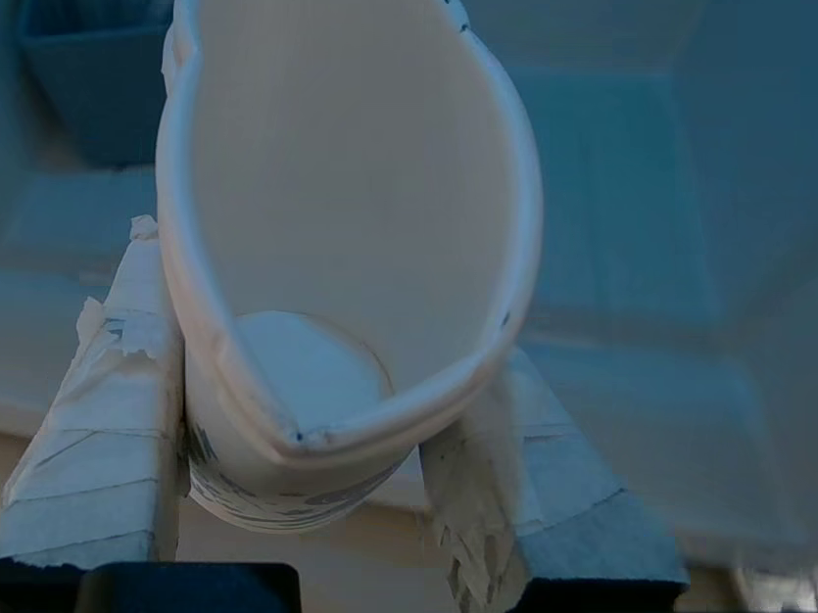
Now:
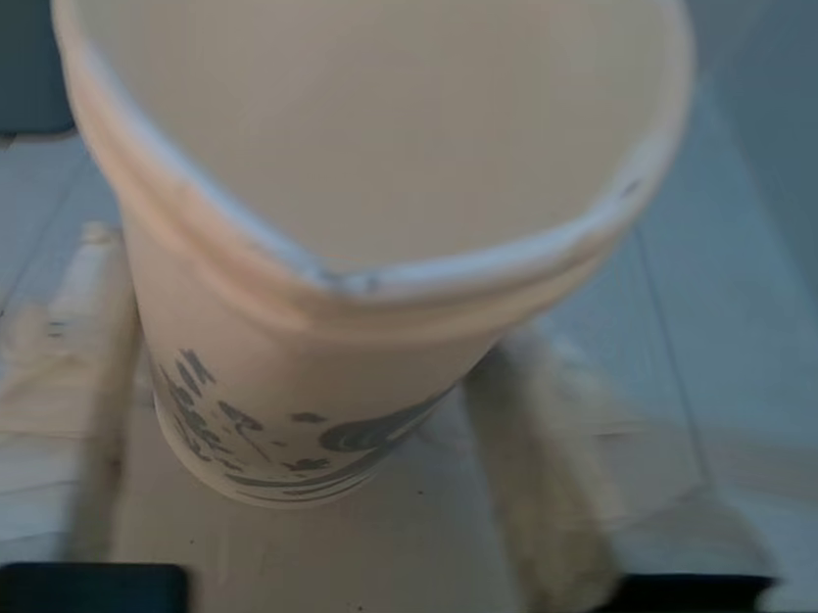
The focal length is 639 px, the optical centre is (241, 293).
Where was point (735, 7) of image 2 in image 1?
[691, 27]
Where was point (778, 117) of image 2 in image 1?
[708, 114]
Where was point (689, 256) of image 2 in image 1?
[645, 211]
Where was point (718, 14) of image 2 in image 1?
[682, 28]
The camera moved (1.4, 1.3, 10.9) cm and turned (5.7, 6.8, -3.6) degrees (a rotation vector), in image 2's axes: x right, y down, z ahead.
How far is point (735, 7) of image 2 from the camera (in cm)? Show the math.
Same point in image 1: (691, 27)
Lens distortion: small
Without the rotation = (691, 27) rotated by (-5.7, -6.8, 3.6) degrees = (586, 138)
Disparity in x = 586 - 735 = -149 px
Pixels from centre = 586 - 241 = 345 px
Depth = (focal length · move right - pixels from centre · move ahead) / disparity = (639 · 1.4 - 345 · 10.9) / (-149) = (894.6 - 3760.5) / (-149) = -2865.9 / (-149) = 19.2 cm
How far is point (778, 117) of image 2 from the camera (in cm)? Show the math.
Same point in image 1: (708, 114)
Lens distortion: small
Without the rotation = (708, 114) rotated by (-5.7, -6.8, 3.6) degrees = (600, 216)
Disparity in x = 600 - 778 = -178 px
Pixels from centre = 600 - 241 = 359 px
Depth = (focal length · move right - pixels from centre · move ahead) / disparity = (639 · 1.4 - 359 · 10.9) / (-178) = (894.6 - 3913.1) / (-178) = -3018.5 / (-178) = 17.0 cm
